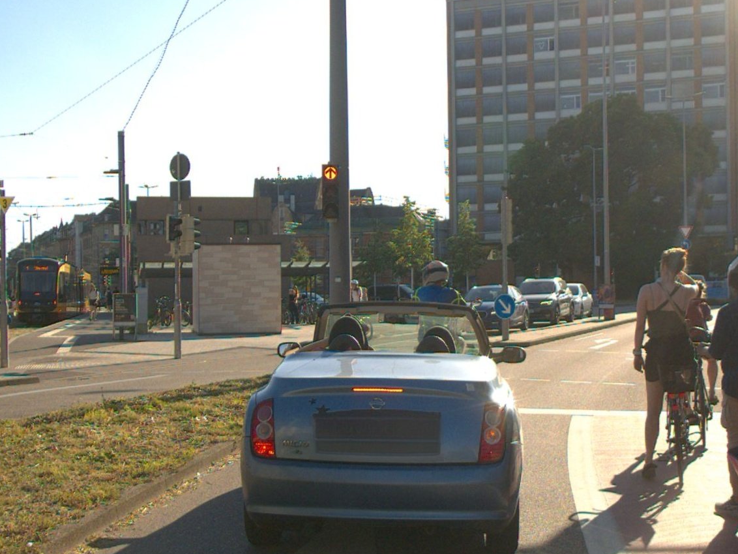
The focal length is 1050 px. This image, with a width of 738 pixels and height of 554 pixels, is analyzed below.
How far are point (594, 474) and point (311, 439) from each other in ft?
12.2

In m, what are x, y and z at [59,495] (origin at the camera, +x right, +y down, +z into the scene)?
(-2.08, 1.40, 7.07)

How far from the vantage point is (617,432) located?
1129 cm

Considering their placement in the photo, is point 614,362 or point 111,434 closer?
point 111,434

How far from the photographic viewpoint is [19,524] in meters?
6.17

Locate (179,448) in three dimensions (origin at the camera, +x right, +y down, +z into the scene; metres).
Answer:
(-1.65, 1.43, 9.18)

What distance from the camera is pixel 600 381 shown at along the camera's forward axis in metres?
17.1

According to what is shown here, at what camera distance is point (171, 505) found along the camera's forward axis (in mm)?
7380

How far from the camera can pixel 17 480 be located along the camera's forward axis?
24.2 ft

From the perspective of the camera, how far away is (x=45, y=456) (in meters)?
8.66

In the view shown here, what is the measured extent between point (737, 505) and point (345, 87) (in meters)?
10.6

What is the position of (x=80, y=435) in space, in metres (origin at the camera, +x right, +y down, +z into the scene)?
(-2.66, 1.39, 9.72)

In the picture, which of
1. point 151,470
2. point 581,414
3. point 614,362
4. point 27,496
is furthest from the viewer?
point 614,362

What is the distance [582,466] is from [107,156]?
3062 cm

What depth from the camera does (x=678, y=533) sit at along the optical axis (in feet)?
22.1

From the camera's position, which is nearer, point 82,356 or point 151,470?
point 151,470

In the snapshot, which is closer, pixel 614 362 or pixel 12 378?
pixel 12 378

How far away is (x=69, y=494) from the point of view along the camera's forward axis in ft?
23.2

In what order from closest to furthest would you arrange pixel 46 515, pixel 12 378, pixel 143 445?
pixel 46 515
pixel 143 445
pixel 12 378

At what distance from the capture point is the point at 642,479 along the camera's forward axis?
847 cm

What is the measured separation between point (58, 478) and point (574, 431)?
580cm

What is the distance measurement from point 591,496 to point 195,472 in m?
3.08

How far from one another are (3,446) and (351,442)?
443 cm
